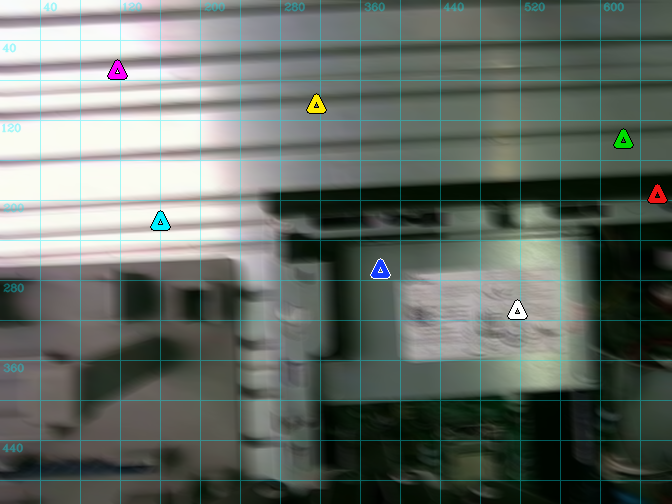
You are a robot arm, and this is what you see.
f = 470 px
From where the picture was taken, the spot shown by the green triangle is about 39.2 cm away.
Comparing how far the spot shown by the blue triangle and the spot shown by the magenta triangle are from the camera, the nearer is the spot shown by the blue triangle.
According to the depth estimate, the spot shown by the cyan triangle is 38.0 cm from the camera.
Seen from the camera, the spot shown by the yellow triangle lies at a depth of 38.9 cm.
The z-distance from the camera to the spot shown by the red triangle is 21.8 cm.
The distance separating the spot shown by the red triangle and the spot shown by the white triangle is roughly 8.5 cm.
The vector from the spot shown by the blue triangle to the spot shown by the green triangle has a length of 29.8 cm.
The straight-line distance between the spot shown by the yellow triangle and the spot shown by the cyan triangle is 16.1 cm.
